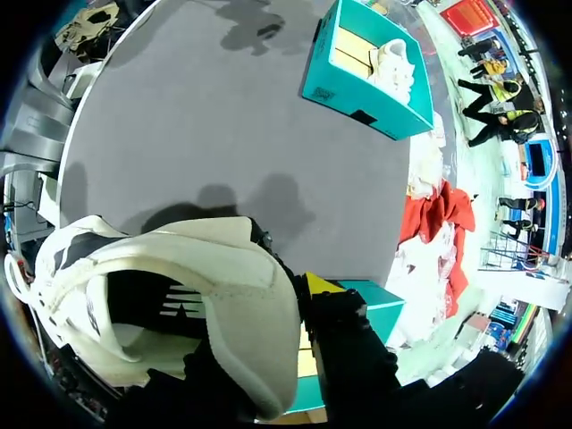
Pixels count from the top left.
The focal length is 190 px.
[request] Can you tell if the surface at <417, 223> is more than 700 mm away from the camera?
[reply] Yes.
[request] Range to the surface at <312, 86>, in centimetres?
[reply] About 33.1 cm.
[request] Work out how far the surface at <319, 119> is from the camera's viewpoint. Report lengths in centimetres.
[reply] About 39.5 cm.
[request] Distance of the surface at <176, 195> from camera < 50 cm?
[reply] Yes.
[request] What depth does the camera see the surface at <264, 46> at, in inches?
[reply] About 13.8 in.
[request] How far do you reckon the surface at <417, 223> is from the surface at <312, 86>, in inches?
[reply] About 65.8 in.
